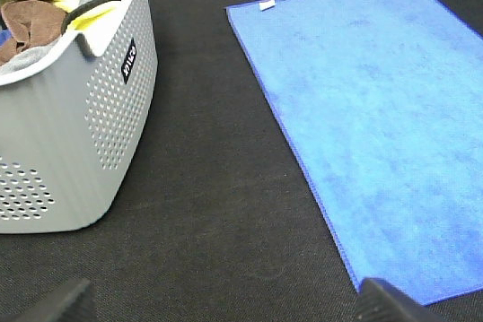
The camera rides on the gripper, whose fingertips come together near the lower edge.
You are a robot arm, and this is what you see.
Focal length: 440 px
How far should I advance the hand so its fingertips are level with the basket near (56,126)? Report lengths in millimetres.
249 millimetres.
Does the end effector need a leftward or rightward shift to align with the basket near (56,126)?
Left.
